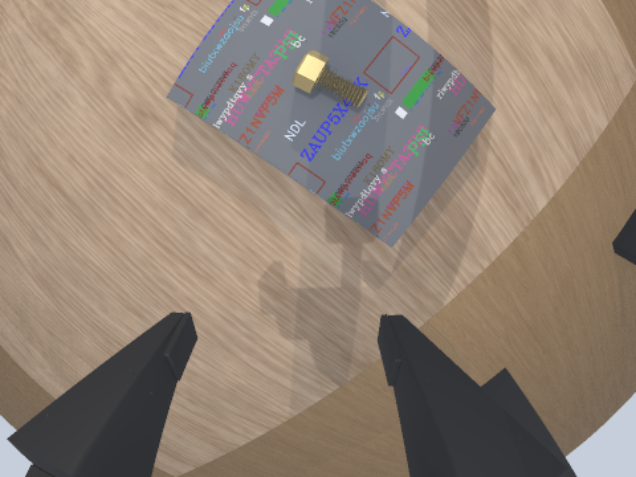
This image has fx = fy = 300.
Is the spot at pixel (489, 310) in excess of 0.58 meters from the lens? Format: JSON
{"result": true}

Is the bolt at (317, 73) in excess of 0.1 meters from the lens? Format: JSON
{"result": true}

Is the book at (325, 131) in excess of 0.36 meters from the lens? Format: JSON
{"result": false}

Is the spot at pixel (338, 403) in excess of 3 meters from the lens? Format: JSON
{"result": false}

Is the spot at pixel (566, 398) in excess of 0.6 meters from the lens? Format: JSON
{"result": true}

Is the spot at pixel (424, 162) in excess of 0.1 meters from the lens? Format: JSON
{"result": true}

